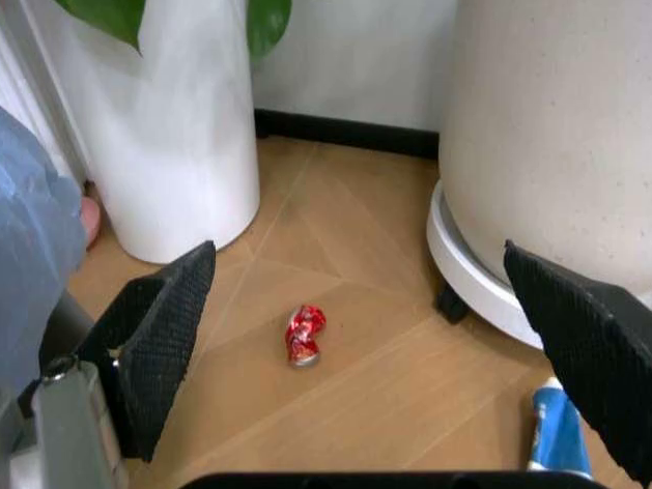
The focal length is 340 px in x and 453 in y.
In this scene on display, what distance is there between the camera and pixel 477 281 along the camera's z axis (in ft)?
1.761

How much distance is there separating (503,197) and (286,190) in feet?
1.843

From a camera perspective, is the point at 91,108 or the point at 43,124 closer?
the point at 91,108

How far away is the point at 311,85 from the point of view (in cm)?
100.5

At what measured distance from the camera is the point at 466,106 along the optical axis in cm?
49.4

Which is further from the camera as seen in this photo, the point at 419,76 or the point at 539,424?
the point at 419,76

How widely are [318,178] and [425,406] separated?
0.551 meters

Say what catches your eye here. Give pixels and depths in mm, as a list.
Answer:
- blue wrapper (555, 435): 432 mm
- crushed red can (305, 336): 536 mm

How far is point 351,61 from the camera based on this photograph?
3.085 feet

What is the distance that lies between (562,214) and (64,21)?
2.360 feet

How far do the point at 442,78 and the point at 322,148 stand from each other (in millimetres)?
365

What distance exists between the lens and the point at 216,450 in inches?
19.02

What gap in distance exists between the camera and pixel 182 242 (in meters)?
0.694

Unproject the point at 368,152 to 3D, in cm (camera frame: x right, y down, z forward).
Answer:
(12.6, -20.5, 101.1)

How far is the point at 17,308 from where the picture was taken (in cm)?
20.2

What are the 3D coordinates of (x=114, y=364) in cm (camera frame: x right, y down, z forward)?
(-4.5, 1.9, 7.0)

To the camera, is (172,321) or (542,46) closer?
(172,321)

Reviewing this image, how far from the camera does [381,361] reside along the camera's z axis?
569 millimetres
